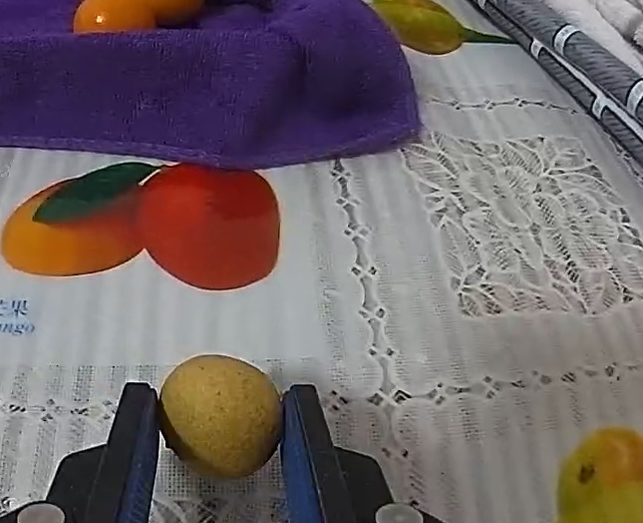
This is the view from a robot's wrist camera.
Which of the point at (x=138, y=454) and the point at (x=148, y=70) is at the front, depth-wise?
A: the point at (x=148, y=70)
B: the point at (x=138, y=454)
B
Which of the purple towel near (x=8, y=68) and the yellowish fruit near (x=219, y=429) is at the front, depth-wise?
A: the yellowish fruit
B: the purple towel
A
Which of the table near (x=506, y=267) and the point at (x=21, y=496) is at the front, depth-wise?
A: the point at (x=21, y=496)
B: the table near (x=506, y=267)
A
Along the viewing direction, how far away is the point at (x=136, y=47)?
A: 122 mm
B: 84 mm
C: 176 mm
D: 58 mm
C
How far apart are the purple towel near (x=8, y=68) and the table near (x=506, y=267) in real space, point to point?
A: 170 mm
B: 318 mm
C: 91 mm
A
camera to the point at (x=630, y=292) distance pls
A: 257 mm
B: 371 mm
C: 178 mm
C
